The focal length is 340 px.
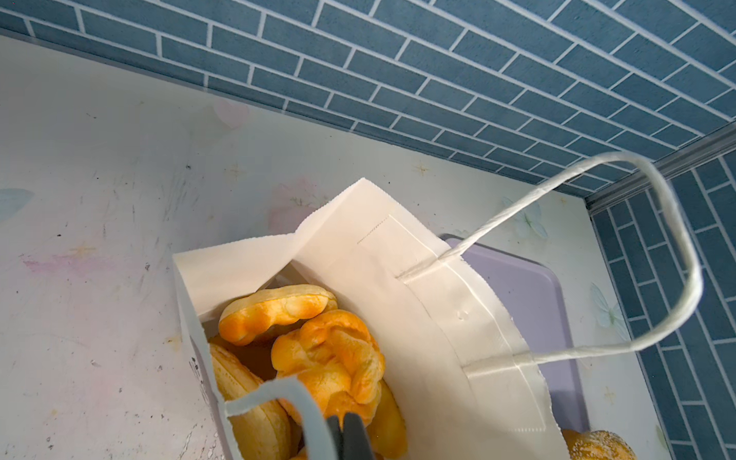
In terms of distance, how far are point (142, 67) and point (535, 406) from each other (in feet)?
1.980

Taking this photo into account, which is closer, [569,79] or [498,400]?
[498,400]

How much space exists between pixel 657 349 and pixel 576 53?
23.27 inches

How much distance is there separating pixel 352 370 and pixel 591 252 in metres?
0.799

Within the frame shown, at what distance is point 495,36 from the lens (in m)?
0.507

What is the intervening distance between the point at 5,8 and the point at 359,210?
0.559 meters

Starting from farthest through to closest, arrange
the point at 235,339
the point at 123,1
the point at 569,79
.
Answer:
the point at 569,79, the point at 123,1, the point at 235,339

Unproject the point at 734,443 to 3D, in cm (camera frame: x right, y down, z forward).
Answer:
(62.9, 34.1, 64.8)

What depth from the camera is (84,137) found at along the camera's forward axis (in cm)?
40.2

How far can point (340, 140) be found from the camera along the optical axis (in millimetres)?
605

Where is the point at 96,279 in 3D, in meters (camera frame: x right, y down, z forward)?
(-0.295, 0.049, 0.354)

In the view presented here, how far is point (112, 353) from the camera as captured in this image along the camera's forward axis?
13.25 inches

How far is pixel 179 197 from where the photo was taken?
16.90 inches

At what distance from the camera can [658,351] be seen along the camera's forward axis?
754 mm

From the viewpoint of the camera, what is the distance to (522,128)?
26.85 inches

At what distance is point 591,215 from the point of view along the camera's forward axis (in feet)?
2.907

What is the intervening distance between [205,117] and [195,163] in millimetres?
76

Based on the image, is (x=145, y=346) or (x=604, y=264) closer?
(x=145, y=346)

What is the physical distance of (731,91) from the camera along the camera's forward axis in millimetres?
633

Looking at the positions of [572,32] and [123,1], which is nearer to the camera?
[123,1]

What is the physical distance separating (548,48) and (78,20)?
2.155ft

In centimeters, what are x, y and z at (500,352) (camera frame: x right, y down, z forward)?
(7.6, 6.6, 20.8)

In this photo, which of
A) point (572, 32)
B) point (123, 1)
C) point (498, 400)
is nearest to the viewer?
point (498, 400)
